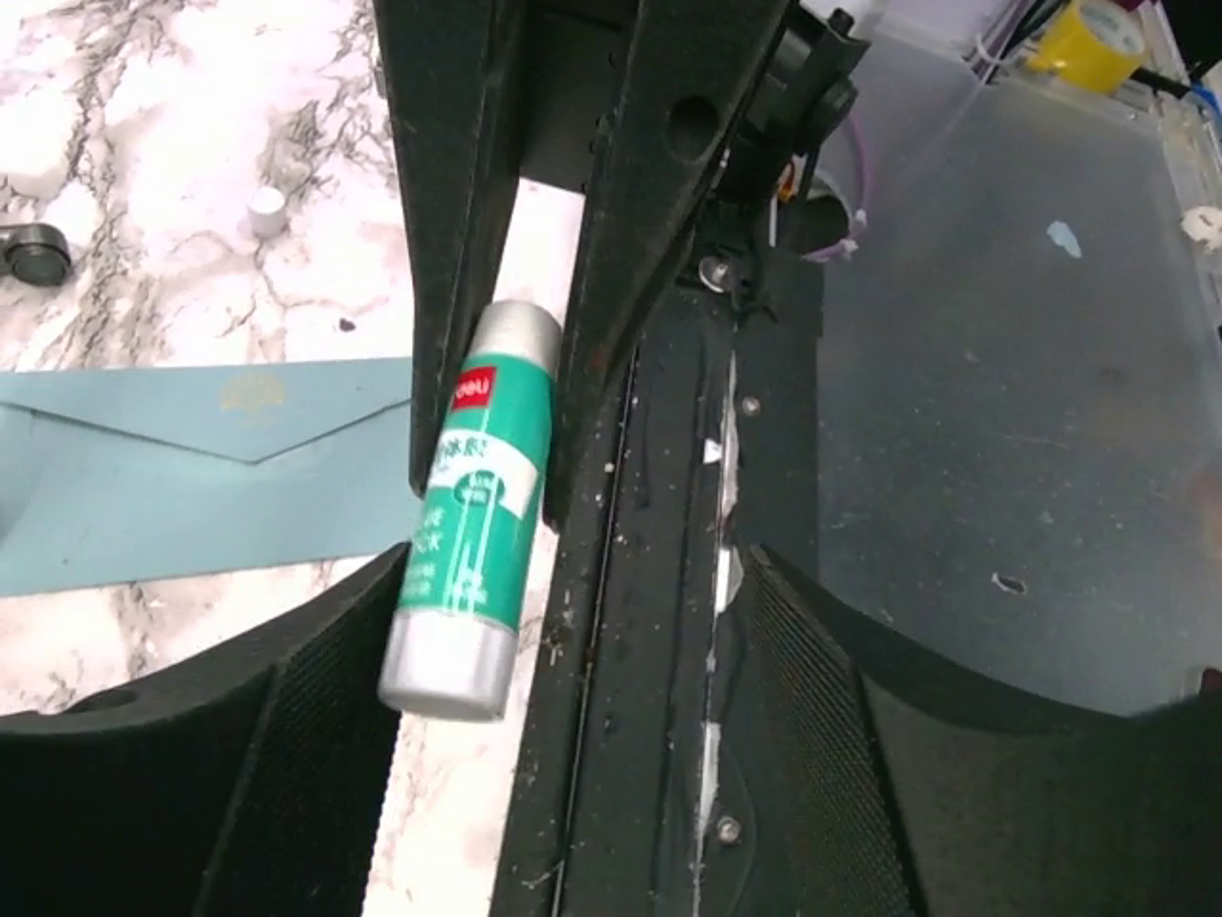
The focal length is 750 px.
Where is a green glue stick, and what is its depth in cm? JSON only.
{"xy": [451, 648], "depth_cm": 10.9}
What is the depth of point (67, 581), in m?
0.324
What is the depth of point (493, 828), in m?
0.333
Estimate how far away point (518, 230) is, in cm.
47.6
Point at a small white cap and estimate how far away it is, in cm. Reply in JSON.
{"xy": [264, 209], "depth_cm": 41.5}
